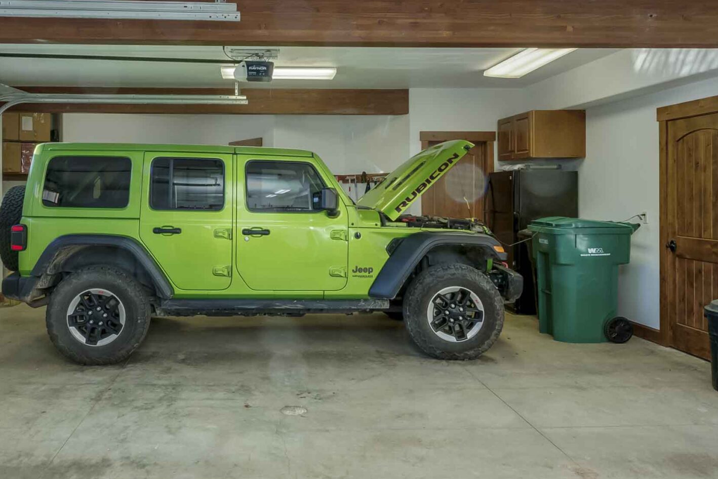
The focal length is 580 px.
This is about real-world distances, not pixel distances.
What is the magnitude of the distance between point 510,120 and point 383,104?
5.36 ft

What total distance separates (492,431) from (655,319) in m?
3.25

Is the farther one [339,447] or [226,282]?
[226,282]

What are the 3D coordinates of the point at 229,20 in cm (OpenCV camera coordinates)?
(-83, -139, 350)

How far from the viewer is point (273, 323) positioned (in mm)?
6659

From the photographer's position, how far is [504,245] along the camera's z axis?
770 centimetres

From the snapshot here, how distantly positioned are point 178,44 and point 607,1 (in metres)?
3.09

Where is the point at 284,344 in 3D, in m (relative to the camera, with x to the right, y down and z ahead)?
(-0.77, 1.02, 5.75)

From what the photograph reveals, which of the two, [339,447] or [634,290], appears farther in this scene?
[634,290]

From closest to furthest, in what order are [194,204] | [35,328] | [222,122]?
[194,204] → [35,328] → [222,122]

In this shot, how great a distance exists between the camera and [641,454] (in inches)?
142

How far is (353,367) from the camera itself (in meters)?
5.02

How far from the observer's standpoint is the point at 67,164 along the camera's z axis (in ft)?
15.5

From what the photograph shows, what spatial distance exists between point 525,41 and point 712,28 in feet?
4.32

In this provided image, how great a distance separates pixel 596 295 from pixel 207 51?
448 centimetres

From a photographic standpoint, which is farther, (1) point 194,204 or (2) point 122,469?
(1) point 194,204

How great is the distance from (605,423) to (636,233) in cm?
302

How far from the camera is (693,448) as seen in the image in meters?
3.74

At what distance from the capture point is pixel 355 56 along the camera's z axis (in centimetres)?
589

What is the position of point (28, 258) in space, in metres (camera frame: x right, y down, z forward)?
(-2.82, 0.16, 4.61)

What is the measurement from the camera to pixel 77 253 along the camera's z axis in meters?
4.77

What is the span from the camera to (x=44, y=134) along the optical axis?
797 centimetres

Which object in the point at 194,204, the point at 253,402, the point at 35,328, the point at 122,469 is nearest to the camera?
the point at 122,469
